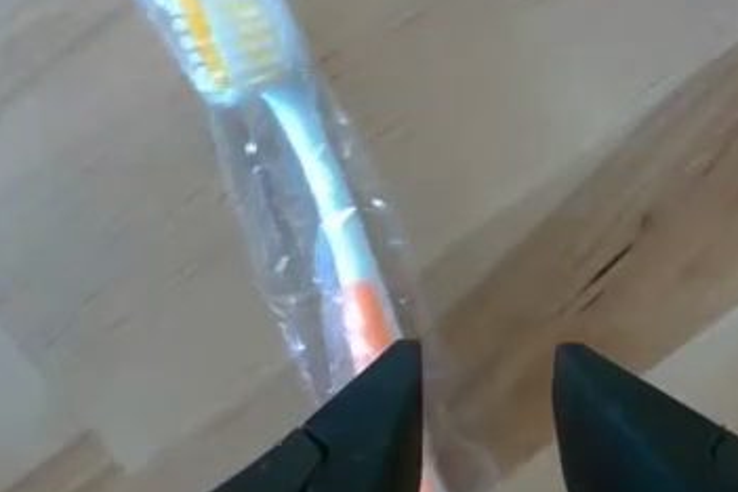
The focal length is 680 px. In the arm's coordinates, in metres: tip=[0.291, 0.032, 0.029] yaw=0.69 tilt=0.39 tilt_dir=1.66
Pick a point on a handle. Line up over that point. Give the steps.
Handle: at (358, 320)
Going straight down, the gripper lands at: (448, 356)
Gap right in the image ≈ -0.017 m
Gap up in the image ≈ 0.008 m
Image right, in the arm's axes = (cos(yaw), sin(yaw)) = (cos(0.69), sin(0.69)) = (0.771, 0.637)
Image up, in the arm's axes = (-sin(yaw), cos(yaw)) = (-0.637, 0.771)
Move = gap right × image right + gap up × image up = -0.017 × (0.771, 0.637) + 0.008 × (-0.637, 0.771) = (-0.018, -0.005) m
Target = tip + move = (0.291, 0.032) + (-0.018, -0.005) = (0.273, 0.027) m
Length of the move = √((-0.018)² + (-0.005)²) = 0.019 m
Lined up before the move (within 0.02 m)? 0.019 < 0.02, so yes
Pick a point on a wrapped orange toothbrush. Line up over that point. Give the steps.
Wrapped orange toothbrush: at (280, 148)
Going straight down, the gripper lands at: (448, 356)
Gap right in the image ≈ -0.031 m
Gap up in the image ≈ 0.038 m
Image right, in the arm's axes = (cos(yaw), sin(yaw)) = (cos(0.69), sin(0.69)) = (0.771, 0.637)
Image up, in the arm's axes = (-sin(yaw), cos(yaw)) = (-0.637, 0.771)
Move = gap right × image right + gap up × image up = -0.031 × (0.771, 0.637) + 0.038 × (-0.637, 0.771) = (-0.048, 0.010) m
Target = tip + move = (0.291, 0.032) + (-0.048, 0.010) = (0.243, 0.042) m
Length of the move = √((-0.048)² + 0.010²) = 0.049 m
Lined up before the move (within 0.02 m)? 0.049 ≥ 0.02, so no
